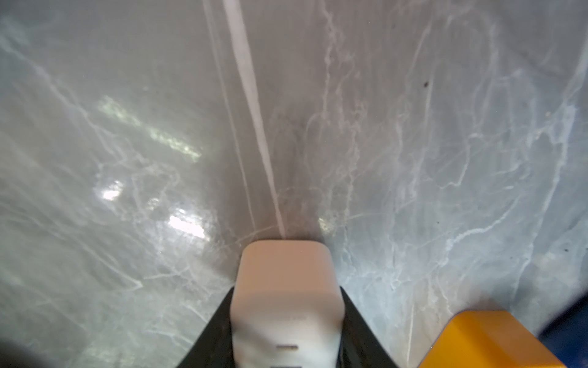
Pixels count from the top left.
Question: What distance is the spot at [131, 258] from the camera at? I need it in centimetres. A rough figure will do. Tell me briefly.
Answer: Close to 9cm.

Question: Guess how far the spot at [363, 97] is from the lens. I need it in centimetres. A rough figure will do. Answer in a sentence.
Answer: The camera is 7cm from the spot at [363, 97].

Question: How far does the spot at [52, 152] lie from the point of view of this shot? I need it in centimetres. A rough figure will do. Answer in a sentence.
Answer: It's roughly 7cm from the lens.

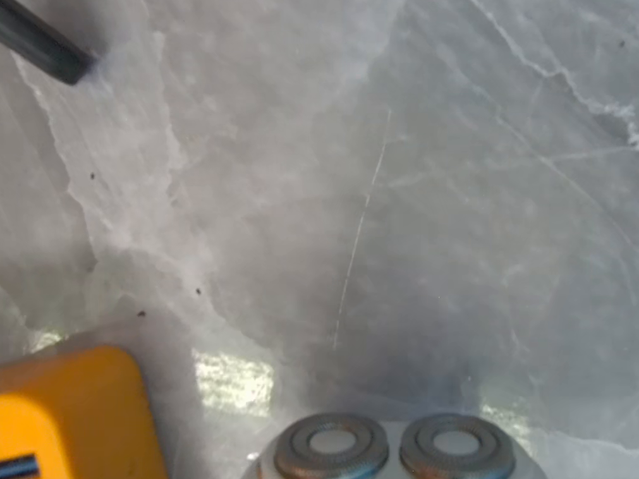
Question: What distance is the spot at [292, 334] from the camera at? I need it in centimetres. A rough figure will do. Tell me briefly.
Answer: Close to 12cm.

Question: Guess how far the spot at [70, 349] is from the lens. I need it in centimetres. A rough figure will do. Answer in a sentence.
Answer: The camera is 13cm from the spot at [70, 349].

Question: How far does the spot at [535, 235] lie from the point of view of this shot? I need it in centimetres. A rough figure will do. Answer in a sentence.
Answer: It's roughly 11cm from the lens.

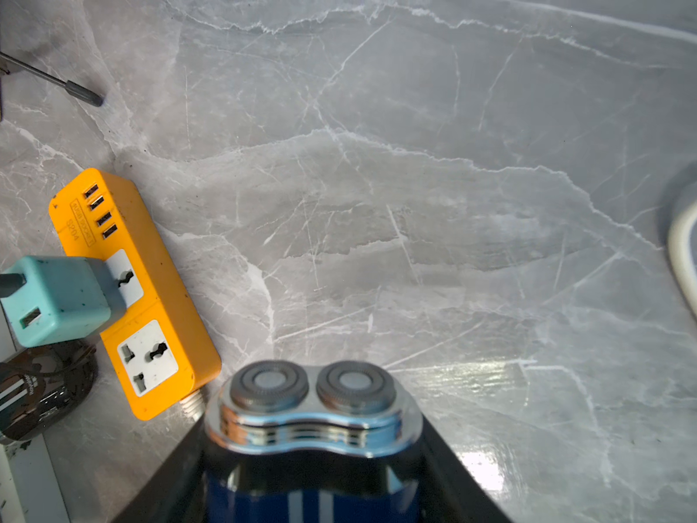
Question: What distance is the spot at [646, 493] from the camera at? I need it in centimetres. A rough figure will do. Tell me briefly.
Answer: Close to 18cm.

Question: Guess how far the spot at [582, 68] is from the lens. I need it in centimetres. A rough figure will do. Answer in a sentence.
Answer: The camera is 19cm from the spot at [582, 68].

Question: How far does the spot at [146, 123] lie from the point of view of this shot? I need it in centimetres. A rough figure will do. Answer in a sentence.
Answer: It's roughly 21cm from the lens.

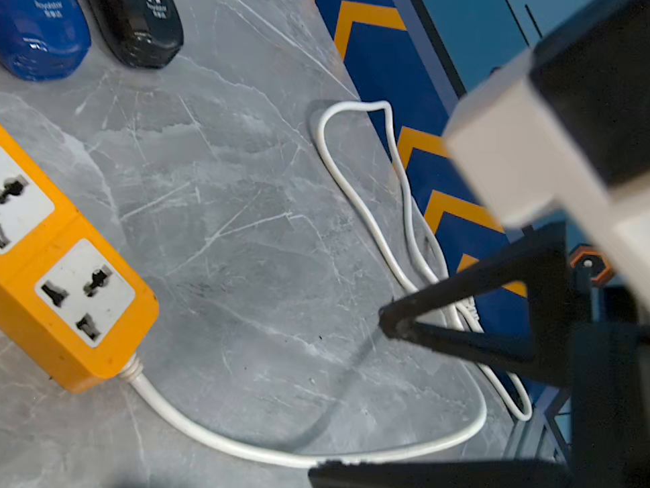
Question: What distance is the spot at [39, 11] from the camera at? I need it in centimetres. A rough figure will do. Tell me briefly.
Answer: Close to 20cm.

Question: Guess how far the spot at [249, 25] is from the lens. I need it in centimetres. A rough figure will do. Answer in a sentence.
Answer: The camera is 42cm from the spot at [249, 25].

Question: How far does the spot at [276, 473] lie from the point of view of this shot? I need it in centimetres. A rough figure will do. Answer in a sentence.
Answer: It's roughly 26cm from the lens.

